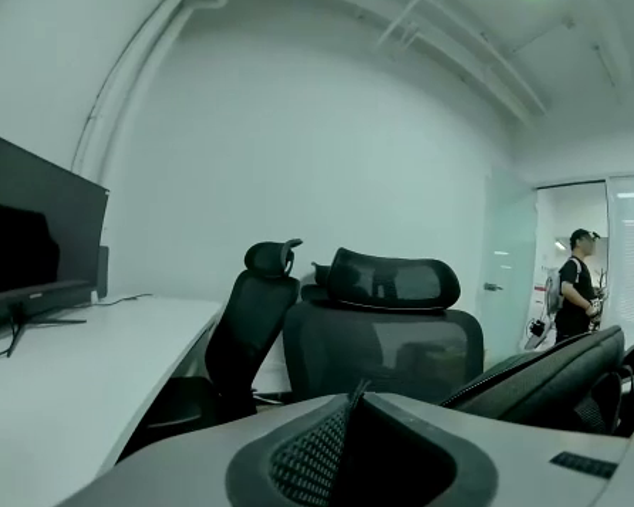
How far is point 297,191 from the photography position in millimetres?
1478

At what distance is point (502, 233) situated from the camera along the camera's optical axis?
1.97m

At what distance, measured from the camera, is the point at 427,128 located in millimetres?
1829

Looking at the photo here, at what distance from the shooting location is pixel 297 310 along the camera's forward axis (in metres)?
0.47

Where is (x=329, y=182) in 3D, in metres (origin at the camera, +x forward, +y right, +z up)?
(1.540, 0.078, 0.511)

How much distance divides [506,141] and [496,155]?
501mm

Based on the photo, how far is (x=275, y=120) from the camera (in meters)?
1.44

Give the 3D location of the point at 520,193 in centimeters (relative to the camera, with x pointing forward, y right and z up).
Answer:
(202.0, 252.9, 89.2)

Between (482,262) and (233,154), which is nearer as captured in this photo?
(233,154)

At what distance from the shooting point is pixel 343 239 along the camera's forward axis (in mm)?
1550

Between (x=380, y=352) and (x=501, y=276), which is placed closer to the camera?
(x=380, y=352)

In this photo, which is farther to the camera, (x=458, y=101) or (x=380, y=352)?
(x=458, y=101)

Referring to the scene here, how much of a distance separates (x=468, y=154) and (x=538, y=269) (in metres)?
1.90

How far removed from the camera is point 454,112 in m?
1.96

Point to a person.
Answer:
(582, 284)

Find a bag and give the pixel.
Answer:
(357,405)

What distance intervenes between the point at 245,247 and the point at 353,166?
97.1cm

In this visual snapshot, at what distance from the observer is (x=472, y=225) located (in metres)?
1.93

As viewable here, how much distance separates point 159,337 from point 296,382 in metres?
0.50
